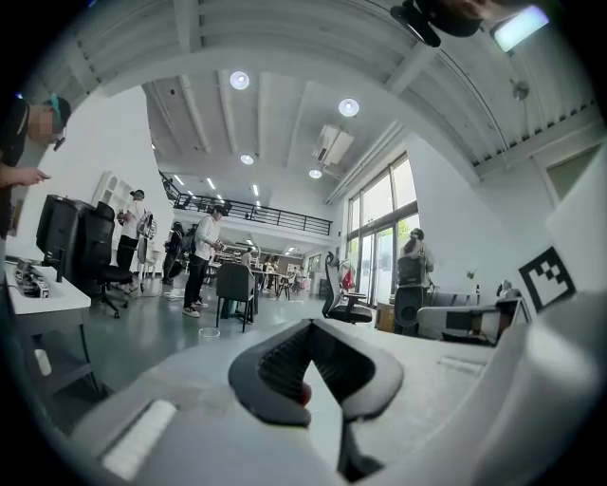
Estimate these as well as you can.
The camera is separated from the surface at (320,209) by 686.0 centimetres.
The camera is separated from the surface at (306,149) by 515.5 centimetres.
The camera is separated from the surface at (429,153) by 211.3 centimetres.
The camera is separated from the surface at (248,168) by 619.2 centimetres.
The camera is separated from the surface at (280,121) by 417.2 centimetres.
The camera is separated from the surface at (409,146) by 265.0 centimetres.
